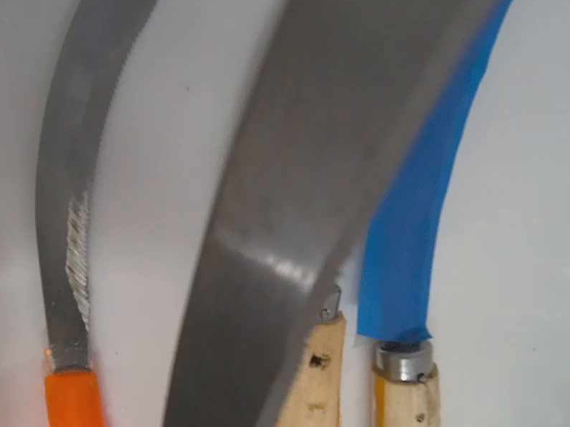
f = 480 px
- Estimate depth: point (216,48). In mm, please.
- Around 144 mm.
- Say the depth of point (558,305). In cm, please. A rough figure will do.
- Around 20 cm.
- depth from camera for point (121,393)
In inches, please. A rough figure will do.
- Around 6 in.
